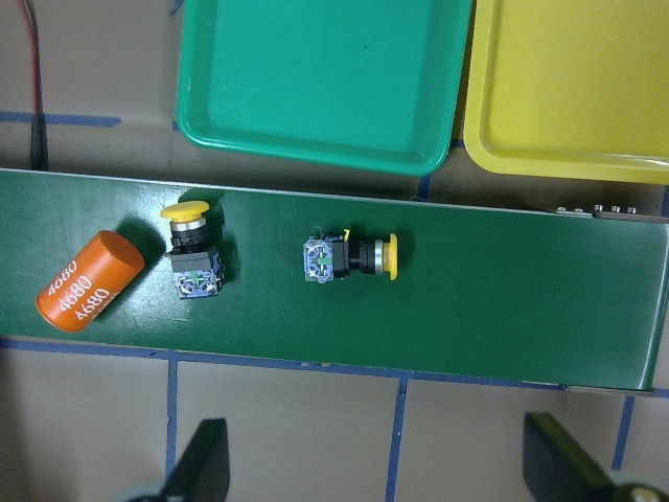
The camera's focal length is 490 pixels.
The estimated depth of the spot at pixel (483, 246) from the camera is 41 cm.
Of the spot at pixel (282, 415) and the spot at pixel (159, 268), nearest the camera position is the spot at pixel (159, 268).
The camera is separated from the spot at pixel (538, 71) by 45 cm.
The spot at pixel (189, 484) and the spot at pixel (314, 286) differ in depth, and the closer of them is the spot at pixel (189, 484).
